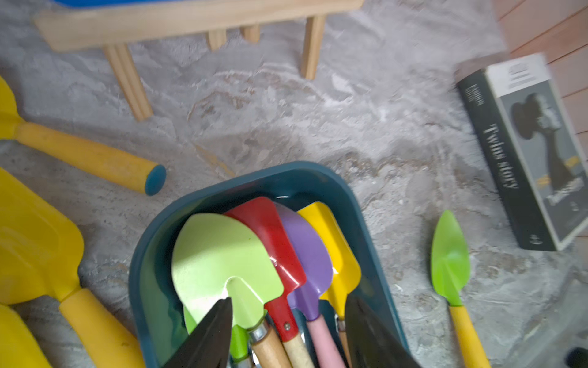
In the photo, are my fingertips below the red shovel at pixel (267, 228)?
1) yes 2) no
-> 1
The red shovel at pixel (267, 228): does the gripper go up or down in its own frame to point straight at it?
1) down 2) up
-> 1
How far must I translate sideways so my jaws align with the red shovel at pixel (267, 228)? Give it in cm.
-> Left 1.8 cm
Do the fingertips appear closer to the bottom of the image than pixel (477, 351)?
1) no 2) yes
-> 1
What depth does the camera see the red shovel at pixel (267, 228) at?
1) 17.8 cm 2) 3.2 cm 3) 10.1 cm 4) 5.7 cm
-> 1
